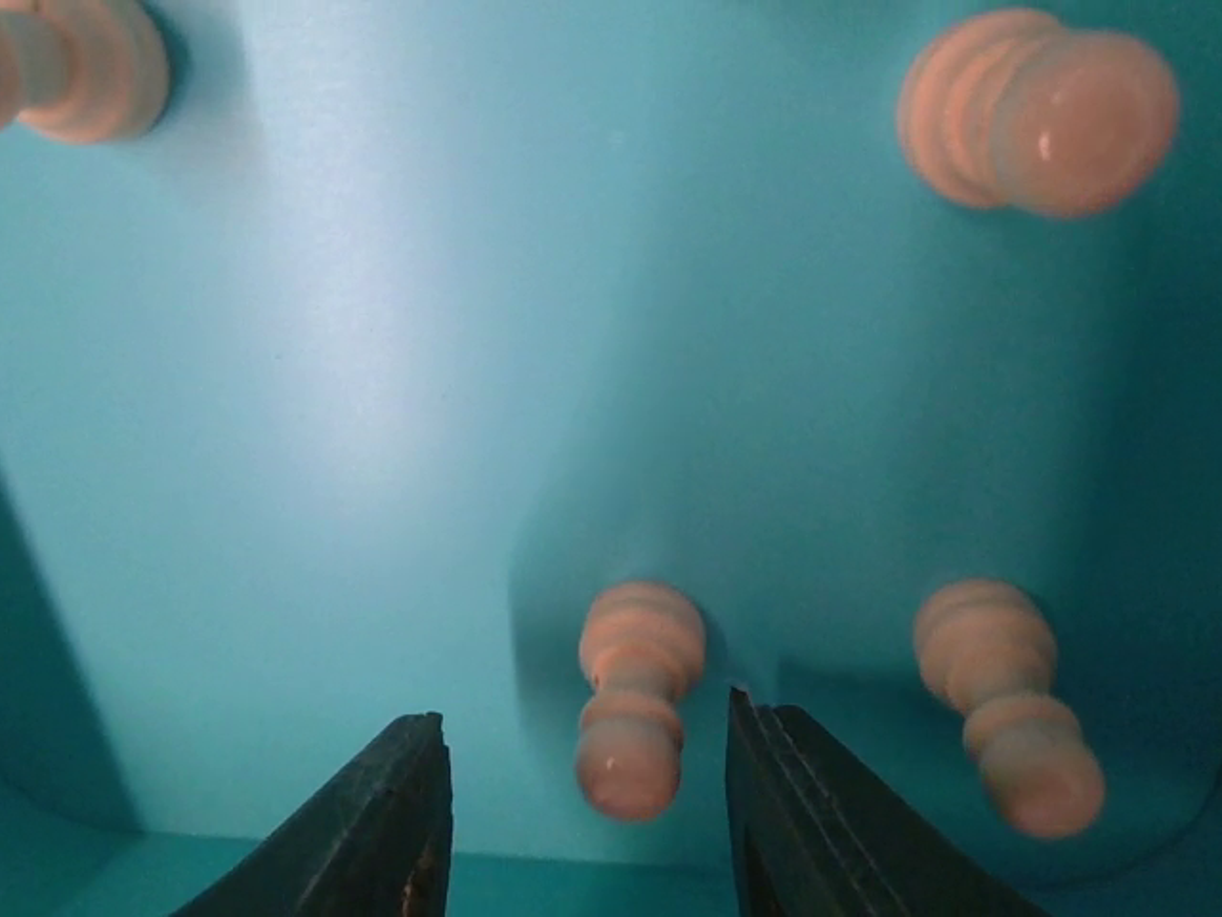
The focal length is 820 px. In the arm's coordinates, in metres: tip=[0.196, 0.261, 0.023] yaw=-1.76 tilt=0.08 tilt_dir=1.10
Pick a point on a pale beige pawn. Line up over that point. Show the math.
Pale beige pawn: at (986, 644)
Going straight down, the gripper lands at: (604, 757)
Offset right in the image ≈ 0.044 m
Offset up in the image ≈ 0.011 m
Image right, in the arm's axes = (cos(yaw), sin(yaw)) = (cos(-1.76), sin(-1.76)) = (-0.188, -0.982)
Image up, in the arm's axes = (-sin(yaw), cos(yaw)) = (0.982, -0.188)
Move = offset right × image right + offset up × image up = 0.044 × (-0.188, -0.982) + 0.011 × (0.982, -0.188) = (0.003, -0.045) m
New position = tip + move = (0.196, 0.261) + (0.003, -0.045) = (0.199, 0.216) m
Distance to move = √(0.003² + (-0.045)²) = 0.045 m
Lined up already (within 0.02 m)? 0.045 ≥ 0.02, so no
